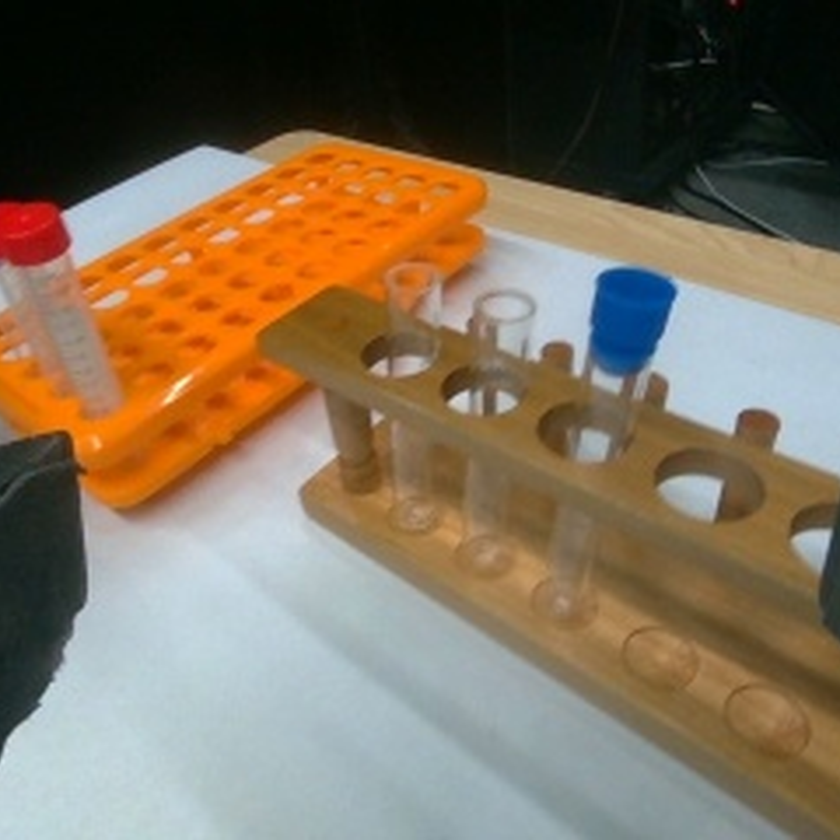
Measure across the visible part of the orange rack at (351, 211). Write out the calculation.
Physical span: about 24.3 cm
Edge pixels: (21, 433), (482, 182)
Span in the image = sqrt((482 - 21)^2 + (433 - 182)^2) = 525 px
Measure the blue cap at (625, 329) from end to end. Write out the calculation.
Physical span: about 2.2 cm
Edge pixels: (614, 373), (640, 271)
Span in the image = sqrt((640 - 614)^2 + (373 - 271)^2) = 105 px
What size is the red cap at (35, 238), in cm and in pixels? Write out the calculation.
Physical span: about 1.9 cm
Edge pixels: (35, 204), (35, 264)
Span in the image = 264 - 204 = 60 px
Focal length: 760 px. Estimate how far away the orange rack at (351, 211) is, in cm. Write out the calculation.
Distance = focal length * physical span / span in the image = 760 * 24.3 / 525 = 35.2 cm
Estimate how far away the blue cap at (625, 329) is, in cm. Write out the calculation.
Distance = focal length * physical span / span in the image = 760 * 2.2 / 105 = 15.9 cm
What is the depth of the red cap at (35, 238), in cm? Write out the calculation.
Distance = focal length * physical span / span in the image = 760 * 1.9 / 60 = 24.1 cm
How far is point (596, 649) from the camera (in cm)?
21.7
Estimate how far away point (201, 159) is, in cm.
58.9
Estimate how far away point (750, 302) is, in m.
0.355
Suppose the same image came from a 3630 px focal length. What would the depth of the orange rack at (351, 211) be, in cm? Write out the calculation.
Distance = focal length * physical span / span in the image = 3630 * 24.3 / 525 = 168.0 cm
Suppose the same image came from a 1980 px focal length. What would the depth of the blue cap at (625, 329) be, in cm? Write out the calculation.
Distance = focal length * physical span / span in the image = 1980 * 2.2 / 105 = 41.5 cm
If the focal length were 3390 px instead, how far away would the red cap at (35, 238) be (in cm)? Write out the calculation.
Distance = focal length * physical span / span in the image = 3390 * 1.9 / 60 = 107.3 cm
